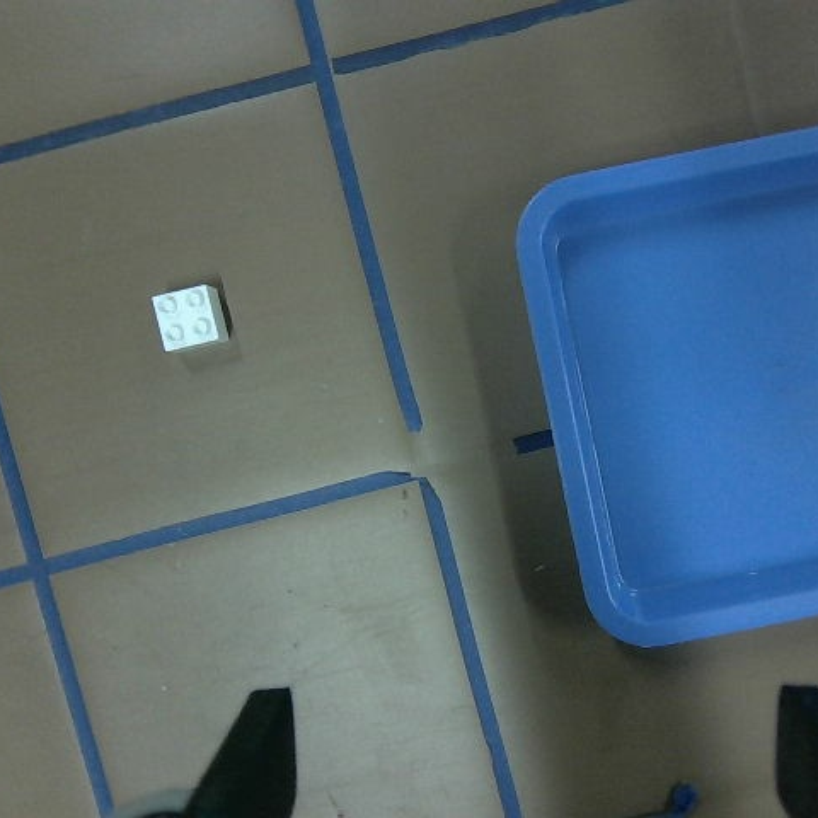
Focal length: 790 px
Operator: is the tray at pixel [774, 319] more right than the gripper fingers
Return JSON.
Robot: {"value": true}
